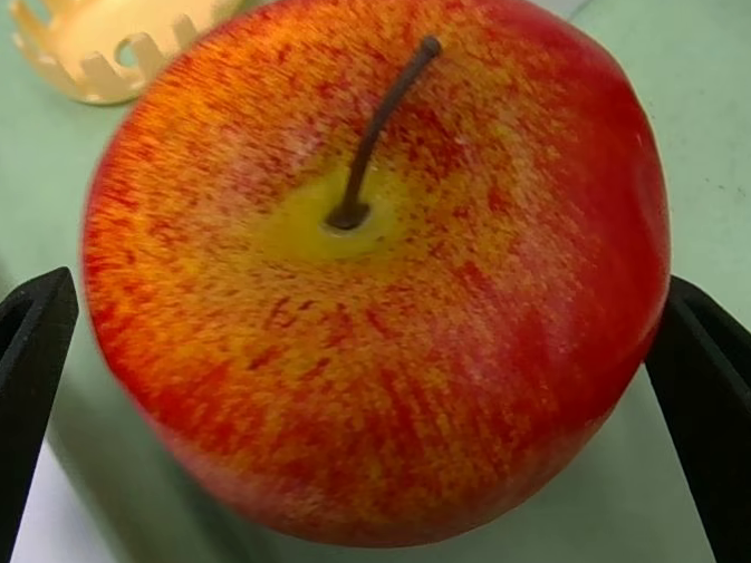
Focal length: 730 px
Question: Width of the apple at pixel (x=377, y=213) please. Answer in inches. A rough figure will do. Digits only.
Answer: 3

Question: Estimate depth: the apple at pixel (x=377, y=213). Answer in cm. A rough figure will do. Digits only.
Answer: 9

